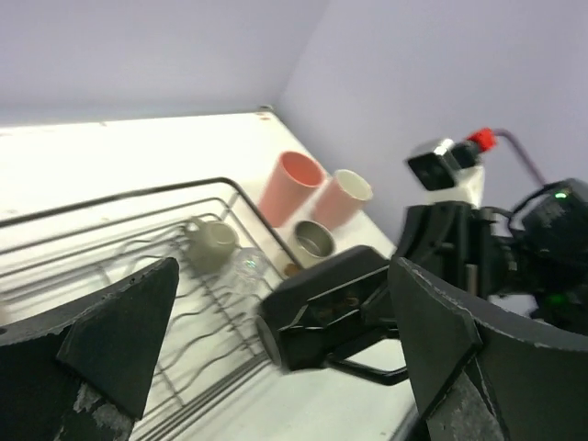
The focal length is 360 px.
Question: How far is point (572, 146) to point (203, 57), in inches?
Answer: ~27.2 in

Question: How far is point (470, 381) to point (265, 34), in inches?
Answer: ~31.8 in

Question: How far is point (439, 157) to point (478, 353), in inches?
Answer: ~10.2 in

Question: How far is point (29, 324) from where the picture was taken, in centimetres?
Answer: ~8.7 cm

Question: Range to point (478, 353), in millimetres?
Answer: ~72 mm

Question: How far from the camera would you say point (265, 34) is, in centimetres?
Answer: ~75.1 cm

